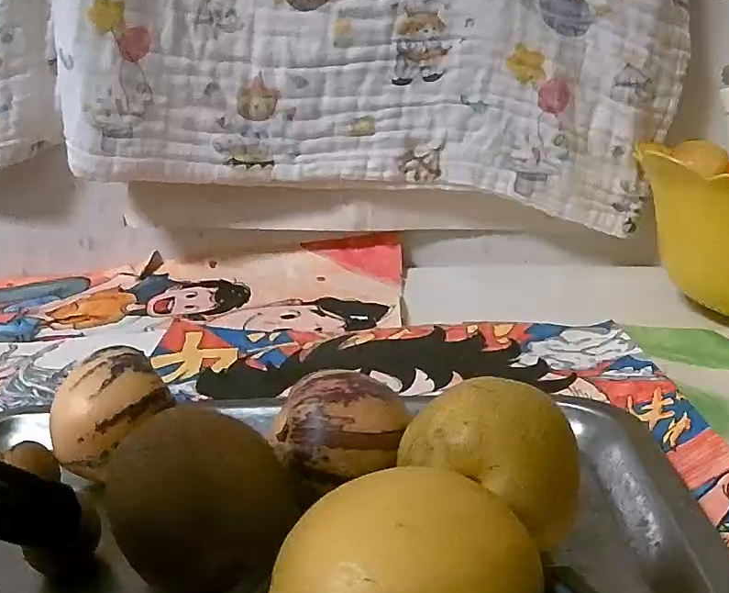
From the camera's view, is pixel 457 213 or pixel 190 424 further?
pixel 457 213

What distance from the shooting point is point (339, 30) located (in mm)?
475

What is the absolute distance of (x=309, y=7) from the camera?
47.1cm

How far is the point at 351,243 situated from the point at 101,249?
0.712 feet

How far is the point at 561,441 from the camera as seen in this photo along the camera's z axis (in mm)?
177

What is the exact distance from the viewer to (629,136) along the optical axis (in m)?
0.47

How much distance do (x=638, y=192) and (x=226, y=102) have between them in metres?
0.31

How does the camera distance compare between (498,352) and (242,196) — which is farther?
(242,196)

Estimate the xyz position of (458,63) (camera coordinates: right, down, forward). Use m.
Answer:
(0.064, -0.169, 0.472)

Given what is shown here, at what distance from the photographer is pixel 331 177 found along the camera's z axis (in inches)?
19.71

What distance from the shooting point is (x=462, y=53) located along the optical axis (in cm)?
47.0

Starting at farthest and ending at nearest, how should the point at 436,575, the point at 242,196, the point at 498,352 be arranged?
the point at 242,196, the point at 498,352, the point at 436,575

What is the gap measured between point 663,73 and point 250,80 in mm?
299

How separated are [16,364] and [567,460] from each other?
13.56 inches

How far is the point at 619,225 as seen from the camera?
1.622 ft

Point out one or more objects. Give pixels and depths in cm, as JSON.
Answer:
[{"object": "large yellow lemon", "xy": [404, 592], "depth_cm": 11.1}]

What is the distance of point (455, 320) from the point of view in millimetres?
423

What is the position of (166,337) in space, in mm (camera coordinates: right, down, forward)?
(-115, 21, 387)
